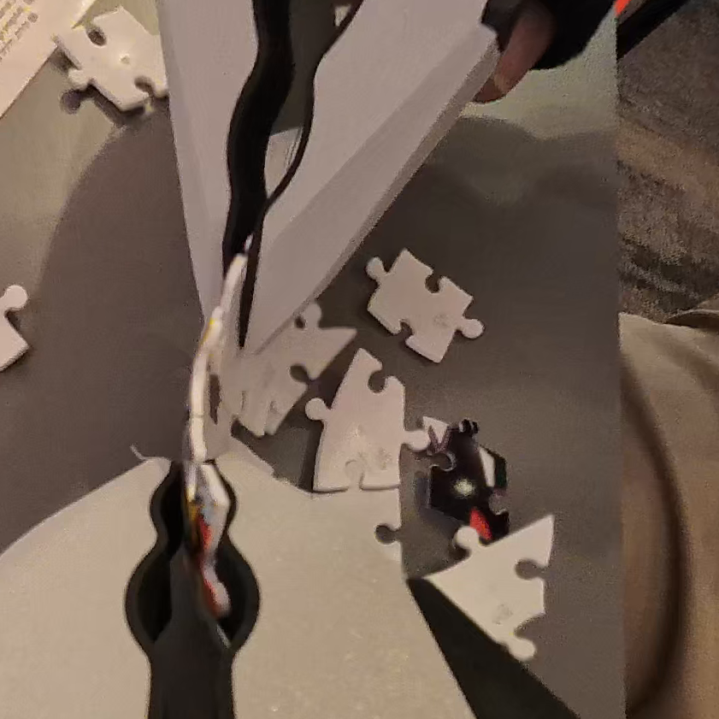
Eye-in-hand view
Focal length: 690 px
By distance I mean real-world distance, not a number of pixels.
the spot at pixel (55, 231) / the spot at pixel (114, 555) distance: 11cm
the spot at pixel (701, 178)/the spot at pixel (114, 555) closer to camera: the spot at pixel (114, 555)
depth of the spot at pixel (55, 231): 17cm
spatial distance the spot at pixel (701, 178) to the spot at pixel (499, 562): 182cm
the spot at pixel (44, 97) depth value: 19cm
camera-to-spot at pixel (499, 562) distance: 20cm
